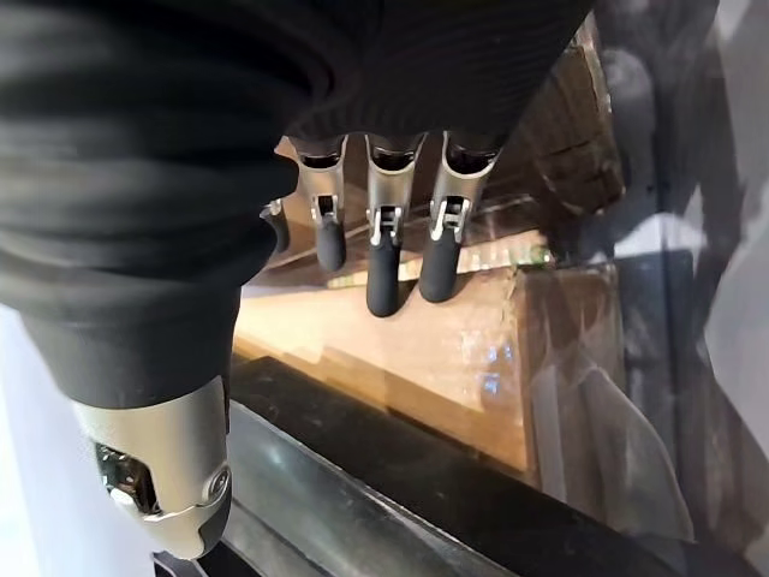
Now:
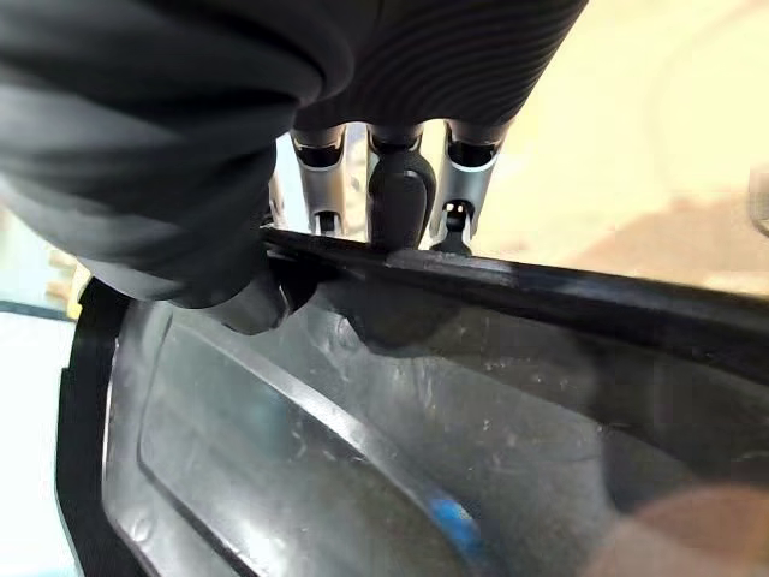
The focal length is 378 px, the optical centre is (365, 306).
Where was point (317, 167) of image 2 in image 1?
moved
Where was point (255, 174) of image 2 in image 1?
on the gripper
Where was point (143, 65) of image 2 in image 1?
on the gripper
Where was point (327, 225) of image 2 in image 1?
moved
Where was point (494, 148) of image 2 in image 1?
on the gripper
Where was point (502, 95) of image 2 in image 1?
on the gripper
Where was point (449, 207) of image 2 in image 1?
moved
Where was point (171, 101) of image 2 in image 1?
on the gripper
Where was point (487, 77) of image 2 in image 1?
on the gripper
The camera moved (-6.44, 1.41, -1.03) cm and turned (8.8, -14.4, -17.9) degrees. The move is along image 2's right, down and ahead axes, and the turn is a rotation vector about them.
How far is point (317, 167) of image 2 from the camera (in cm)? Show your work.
Same point in image 1: it moved, so can't triangulate
Depth by eye ≈ 12.2 cm
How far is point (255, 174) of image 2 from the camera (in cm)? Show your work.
Same point in image 1: it moves with the camera, so can't triangulate
Depth by eye ≈ 7.3 cm
